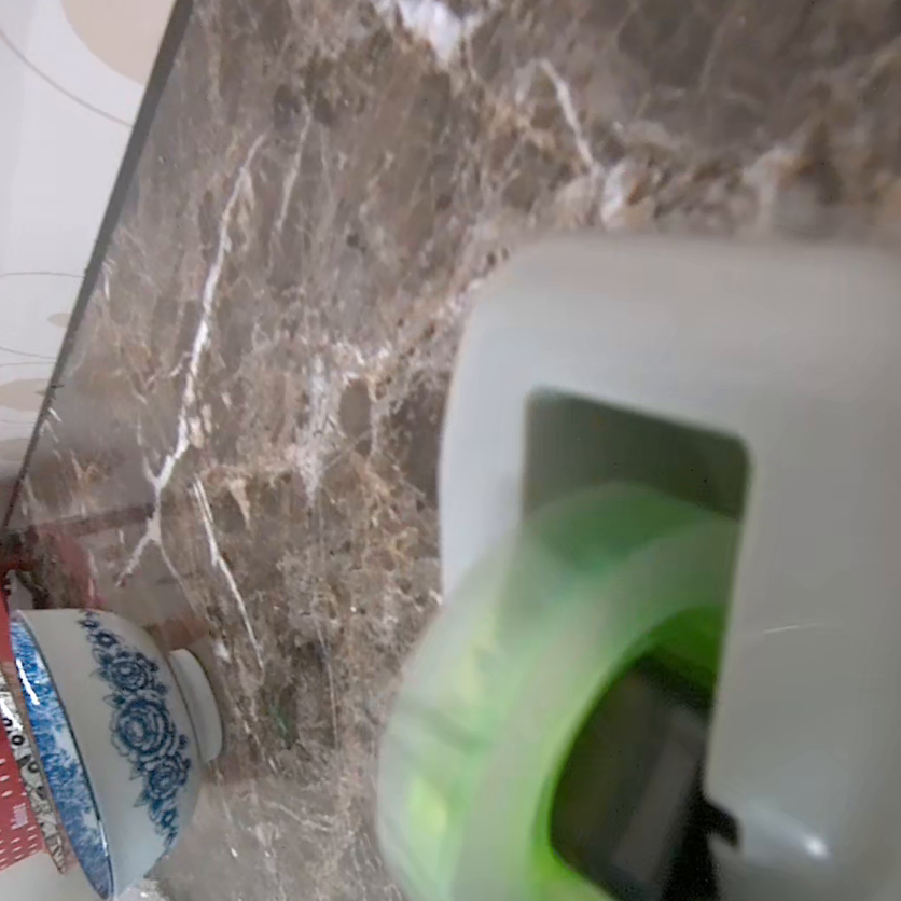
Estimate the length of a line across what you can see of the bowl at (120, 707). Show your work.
Physical span ≈ 9.4 cm
Edges: (92, 610), (162, 855)
Span in pixels = sqrt((162 - 92)^2 + (855 - 610)^2) = 255 px
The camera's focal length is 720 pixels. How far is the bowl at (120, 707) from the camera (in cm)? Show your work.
Distance = focal length * physical span / span in pixels = 720 * 9.4 / 255 = 26.5 cm
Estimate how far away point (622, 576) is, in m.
0.062
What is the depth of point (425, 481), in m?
0.164
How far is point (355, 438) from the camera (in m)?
0.180
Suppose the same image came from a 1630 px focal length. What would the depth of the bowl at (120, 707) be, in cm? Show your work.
Distance = focal length * physical span / span in pixels = 1630 * 9.4 / 255 = 60.1 cm
